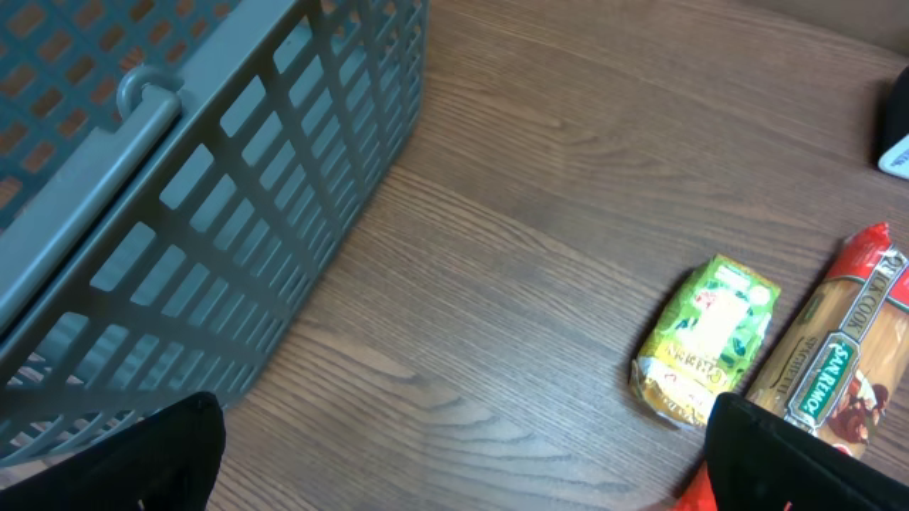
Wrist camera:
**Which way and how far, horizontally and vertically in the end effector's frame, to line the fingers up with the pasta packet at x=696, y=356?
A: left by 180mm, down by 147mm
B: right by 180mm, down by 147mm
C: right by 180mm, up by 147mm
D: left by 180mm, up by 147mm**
B

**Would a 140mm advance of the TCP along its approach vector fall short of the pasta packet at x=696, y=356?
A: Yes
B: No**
A

